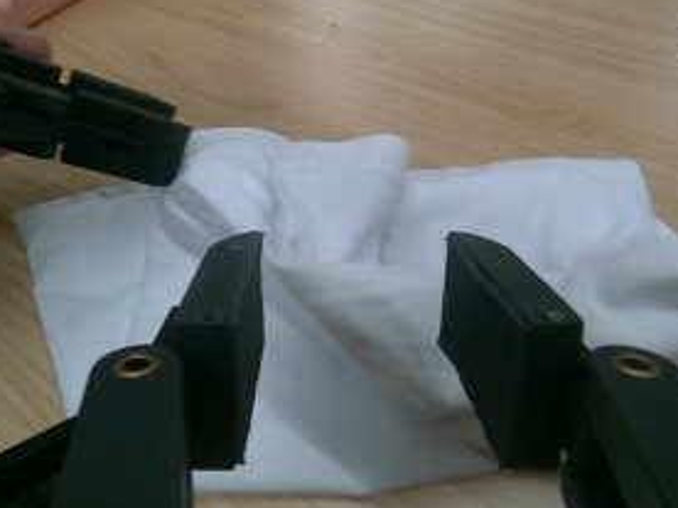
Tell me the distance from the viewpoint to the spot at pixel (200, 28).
31.5cm.
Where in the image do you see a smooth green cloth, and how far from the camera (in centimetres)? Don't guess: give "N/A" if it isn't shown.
N/A
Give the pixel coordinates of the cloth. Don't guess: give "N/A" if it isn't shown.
(529, 212)
